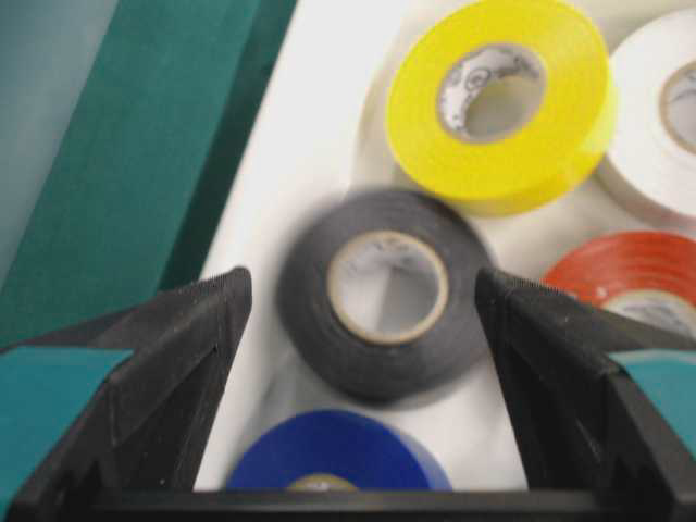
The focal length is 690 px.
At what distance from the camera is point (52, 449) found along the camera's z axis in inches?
3.51

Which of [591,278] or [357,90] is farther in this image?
[357,90]

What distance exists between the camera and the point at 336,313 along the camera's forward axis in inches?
8.95

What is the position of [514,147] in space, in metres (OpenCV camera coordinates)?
(0.055, -0.034, 0.213)

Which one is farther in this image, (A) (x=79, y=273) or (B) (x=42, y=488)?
(A) (x=79, y=273)

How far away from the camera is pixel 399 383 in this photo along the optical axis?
0.216 metres

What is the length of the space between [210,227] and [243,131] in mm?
40

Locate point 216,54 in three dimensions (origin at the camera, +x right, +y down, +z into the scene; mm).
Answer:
(-47, -80, 274)

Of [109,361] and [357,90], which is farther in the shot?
[357,90]

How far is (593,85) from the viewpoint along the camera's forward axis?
0.207m

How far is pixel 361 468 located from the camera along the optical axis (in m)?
0.193

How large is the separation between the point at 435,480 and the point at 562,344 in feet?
0.305

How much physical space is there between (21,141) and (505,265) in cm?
20.0

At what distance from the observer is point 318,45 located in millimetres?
228

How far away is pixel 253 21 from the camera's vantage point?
27.7cm

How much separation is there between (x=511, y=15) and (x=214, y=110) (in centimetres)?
11.4

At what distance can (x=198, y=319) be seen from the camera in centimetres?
13.7

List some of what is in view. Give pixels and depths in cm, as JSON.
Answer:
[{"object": "black roll", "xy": [315, 326], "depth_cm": 22.8}, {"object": "blue roll", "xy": [336, 451], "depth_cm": 19.8}]
